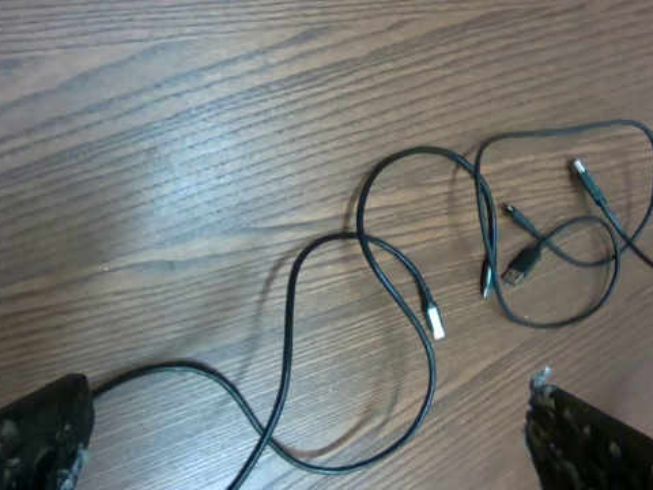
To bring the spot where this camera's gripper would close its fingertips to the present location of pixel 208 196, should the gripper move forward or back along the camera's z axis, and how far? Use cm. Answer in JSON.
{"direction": "forward", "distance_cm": 18.6}

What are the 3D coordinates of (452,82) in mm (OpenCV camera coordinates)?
(99, -128, 348)

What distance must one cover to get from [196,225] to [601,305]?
1.303 feet

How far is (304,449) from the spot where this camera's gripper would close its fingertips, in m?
0.256

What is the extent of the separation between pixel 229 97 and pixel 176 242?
0.098 metres

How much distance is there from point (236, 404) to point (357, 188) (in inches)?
6.82

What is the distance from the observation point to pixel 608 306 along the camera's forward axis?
445 mm

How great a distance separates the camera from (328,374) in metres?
0.326

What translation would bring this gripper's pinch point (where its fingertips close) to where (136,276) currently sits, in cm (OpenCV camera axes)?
(-11.3, -1.4, 17.3)

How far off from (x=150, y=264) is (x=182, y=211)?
0.038 m

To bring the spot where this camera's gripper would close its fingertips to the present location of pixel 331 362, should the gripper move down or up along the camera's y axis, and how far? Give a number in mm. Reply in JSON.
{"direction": "down", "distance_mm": 53}

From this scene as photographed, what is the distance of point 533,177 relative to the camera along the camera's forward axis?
39.0 cm

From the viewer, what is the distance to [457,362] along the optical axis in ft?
1.224

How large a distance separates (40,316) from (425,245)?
265 mm

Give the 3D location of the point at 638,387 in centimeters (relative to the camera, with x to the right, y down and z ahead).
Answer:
(33.4, 15.2, 47.5)

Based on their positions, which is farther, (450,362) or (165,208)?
(450,362)

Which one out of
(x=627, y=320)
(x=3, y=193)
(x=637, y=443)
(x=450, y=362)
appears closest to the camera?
(x=637, y=443)

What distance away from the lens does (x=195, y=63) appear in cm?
27.1

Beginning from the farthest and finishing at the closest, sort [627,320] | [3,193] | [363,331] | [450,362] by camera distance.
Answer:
[627,320], [450,362], [363,331], [3,193]

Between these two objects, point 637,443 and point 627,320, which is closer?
point 637,443

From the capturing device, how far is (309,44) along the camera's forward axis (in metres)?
0.299

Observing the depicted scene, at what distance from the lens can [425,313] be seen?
0.353 meters

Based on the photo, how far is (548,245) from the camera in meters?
0.402

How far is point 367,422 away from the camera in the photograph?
1.124 ft

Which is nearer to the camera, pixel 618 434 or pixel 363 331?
pixel 618 434

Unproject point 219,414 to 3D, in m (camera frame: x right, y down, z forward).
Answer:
(-0.072, 0.114, 0.296)

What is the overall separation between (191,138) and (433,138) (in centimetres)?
18.2
